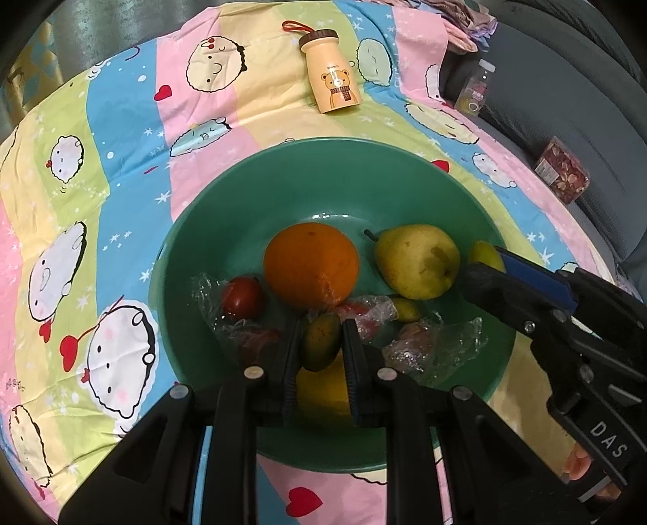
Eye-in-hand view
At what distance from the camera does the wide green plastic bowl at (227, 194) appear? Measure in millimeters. 154 millimeters
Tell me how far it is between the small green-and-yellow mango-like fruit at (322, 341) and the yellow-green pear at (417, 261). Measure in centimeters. 8.5 centimeters
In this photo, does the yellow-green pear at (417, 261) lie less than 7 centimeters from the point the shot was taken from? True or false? false
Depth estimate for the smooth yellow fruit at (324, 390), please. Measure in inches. 4.5 inches
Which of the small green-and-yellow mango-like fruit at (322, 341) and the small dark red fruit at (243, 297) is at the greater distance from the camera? the small dark red fruit
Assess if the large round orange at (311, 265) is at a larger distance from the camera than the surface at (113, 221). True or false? false
